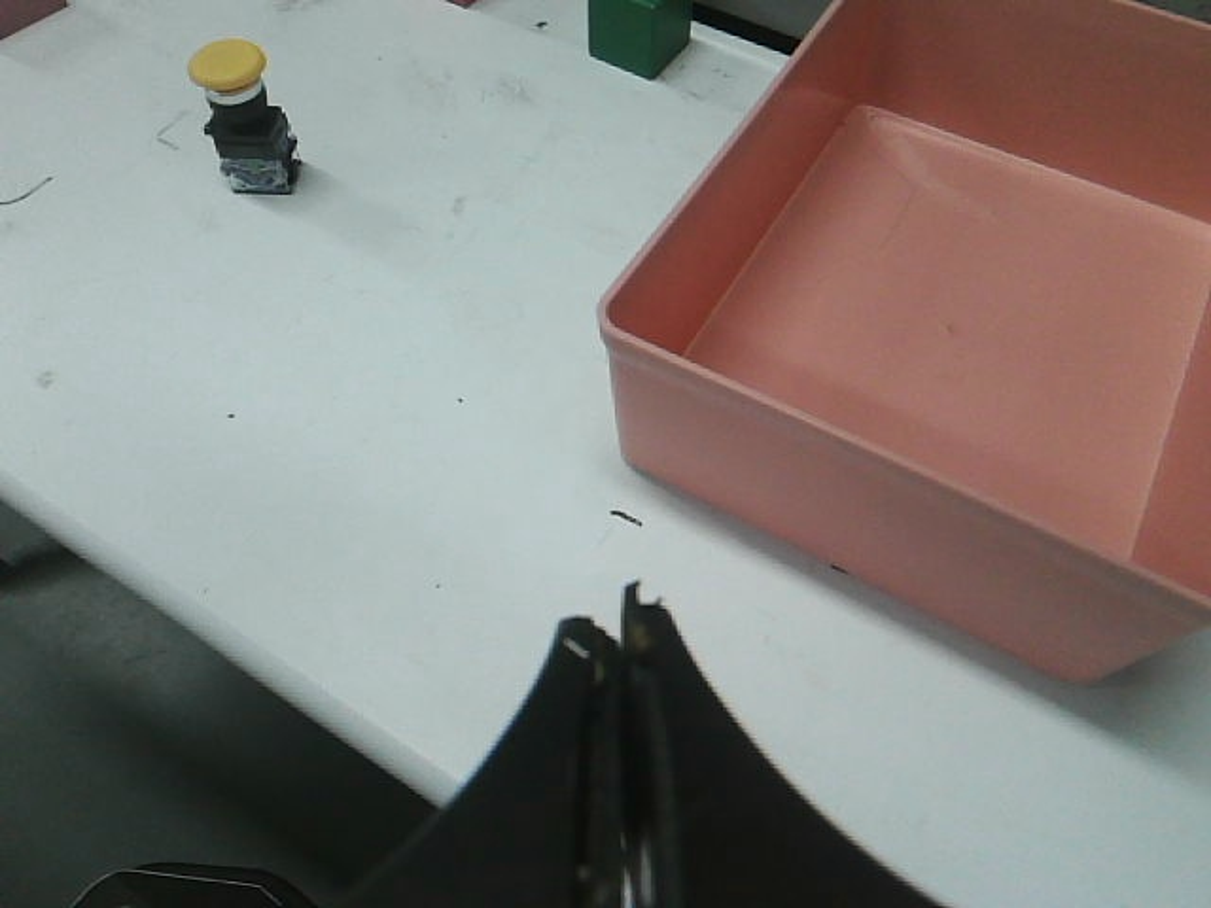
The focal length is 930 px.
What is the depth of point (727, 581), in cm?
39.7
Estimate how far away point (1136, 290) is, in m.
0.49
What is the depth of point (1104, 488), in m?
0.42
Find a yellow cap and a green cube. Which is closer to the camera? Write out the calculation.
Yellow cap: pixel (229, 65), depth ≈ 46.7 cm
Green cube: pixel (636, 36), depth ≈ 56.7 cm
Comparison: 46.7 < 56.7
Closer: yellow cap
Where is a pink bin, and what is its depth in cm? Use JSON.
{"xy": [911, 339], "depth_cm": 46.7}
